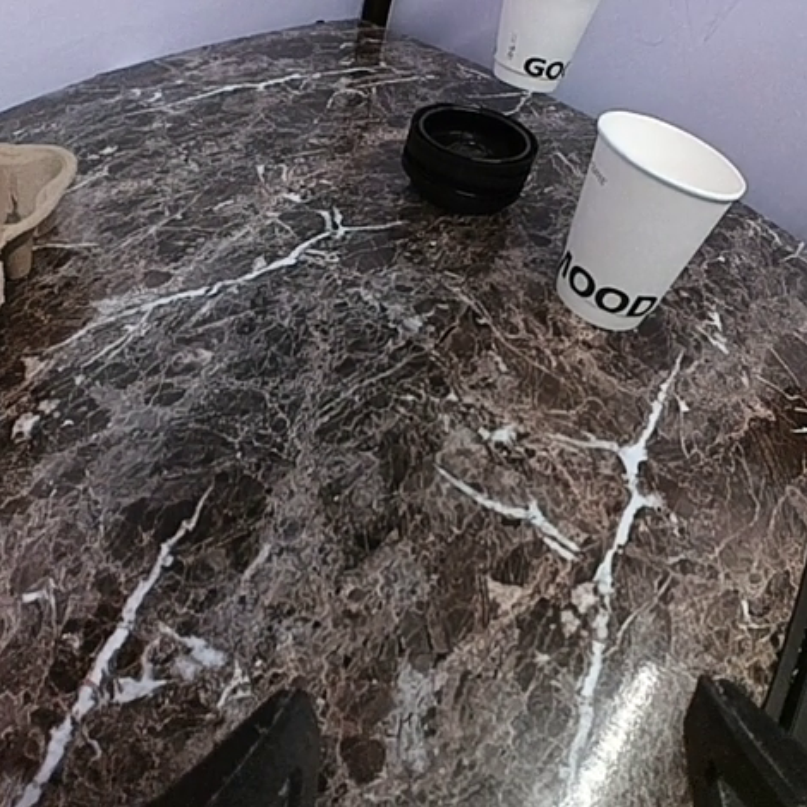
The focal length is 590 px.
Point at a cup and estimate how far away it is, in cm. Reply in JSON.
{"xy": [660, 189], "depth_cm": 26.4}
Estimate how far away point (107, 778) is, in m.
0.139
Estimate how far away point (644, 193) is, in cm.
27.1
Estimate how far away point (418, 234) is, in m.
0.363
